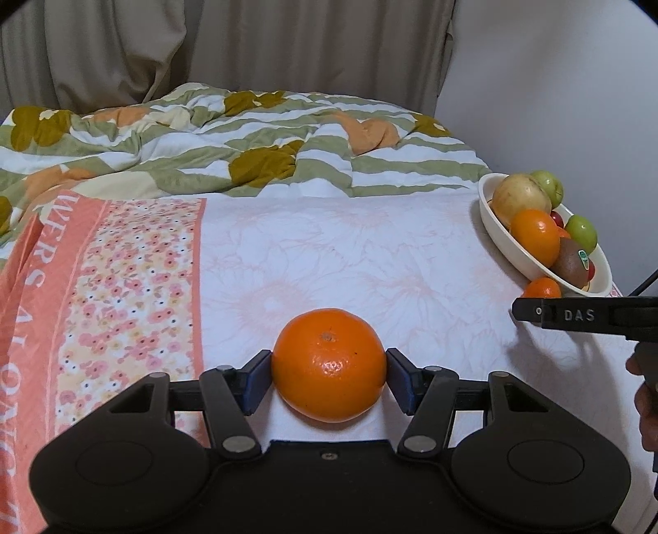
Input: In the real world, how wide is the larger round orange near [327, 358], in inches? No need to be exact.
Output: about 2 in
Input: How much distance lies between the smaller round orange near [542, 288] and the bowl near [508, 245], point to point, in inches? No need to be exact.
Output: about 2 in
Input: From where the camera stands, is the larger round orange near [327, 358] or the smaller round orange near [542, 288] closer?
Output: the larger round orange
